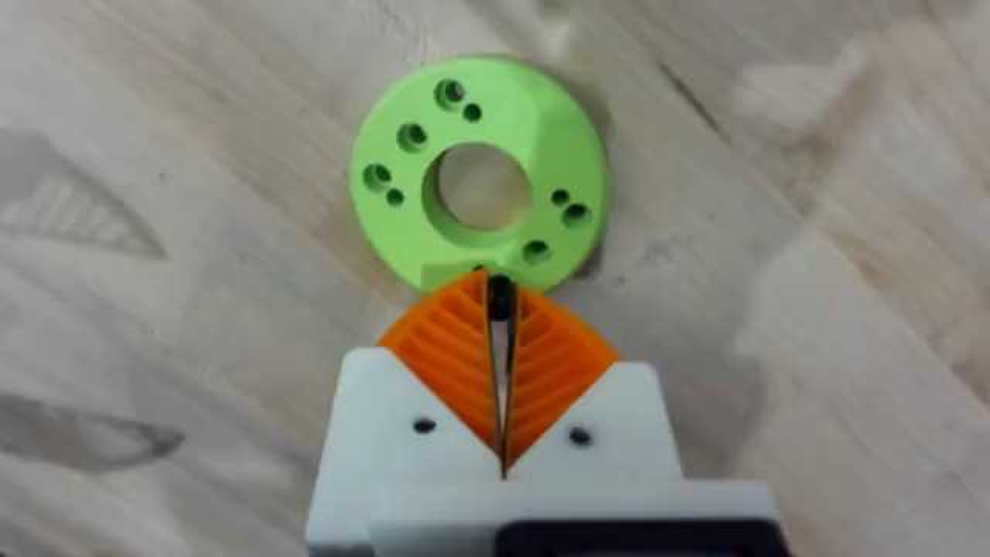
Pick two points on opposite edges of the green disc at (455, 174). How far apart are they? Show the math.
Actual span ~ 8.7 cm
Opposite edges: (351, 174), (605, 174)
Span in pixels = 605 - 351 = 254 px
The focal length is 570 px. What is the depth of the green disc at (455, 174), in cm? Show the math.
Depth = focal length * actual span / span in pixels = 570 * 8.7 / 254 = 19.5 cm
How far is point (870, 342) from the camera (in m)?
0.23
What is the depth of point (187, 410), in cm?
27.3
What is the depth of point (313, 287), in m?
0.24
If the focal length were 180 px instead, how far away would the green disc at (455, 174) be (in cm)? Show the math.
Depth = focal length * actual span / span in pixels = 180 * 8.7 / 254 = 6.2 cm
